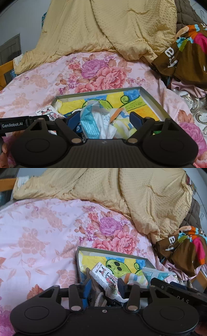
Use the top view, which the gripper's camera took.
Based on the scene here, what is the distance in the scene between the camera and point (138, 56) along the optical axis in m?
0.449

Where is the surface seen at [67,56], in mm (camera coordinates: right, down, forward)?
(-228, -201, 525)

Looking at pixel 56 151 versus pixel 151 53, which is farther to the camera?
pixel 151 53

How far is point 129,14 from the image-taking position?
596mm

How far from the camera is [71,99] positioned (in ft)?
1.166

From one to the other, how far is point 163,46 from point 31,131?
589mm

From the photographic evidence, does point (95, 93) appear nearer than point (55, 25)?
Yes

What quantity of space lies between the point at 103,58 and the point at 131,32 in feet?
1.031

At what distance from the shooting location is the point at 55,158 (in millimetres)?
36

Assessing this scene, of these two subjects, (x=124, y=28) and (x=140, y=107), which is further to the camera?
(x=124, y=28)

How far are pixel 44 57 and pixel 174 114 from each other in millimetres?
759

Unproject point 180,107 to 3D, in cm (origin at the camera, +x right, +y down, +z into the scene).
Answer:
(24.9, 5.9, 23.7)

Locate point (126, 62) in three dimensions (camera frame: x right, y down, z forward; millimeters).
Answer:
(113, -147, 486)

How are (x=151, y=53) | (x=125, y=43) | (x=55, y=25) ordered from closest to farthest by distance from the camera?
1. (x=151, y=53)
2. (x=125, y=43)
3. (x=55, y=25)

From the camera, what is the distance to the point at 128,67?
47.5 cm

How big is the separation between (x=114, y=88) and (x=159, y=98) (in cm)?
19.9

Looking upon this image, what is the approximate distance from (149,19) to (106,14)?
33.9 centimetres

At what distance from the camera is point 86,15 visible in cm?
58.8

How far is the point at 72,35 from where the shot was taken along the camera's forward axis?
56.1cm

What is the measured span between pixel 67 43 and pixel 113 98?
0.477 metres

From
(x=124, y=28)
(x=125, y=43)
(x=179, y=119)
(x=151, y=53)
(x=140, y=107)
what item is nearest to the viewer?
(x=179, y=119)

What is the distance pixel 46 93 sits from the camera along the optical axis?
0.339m

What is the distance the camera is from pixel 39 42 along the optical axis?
67.9 cm
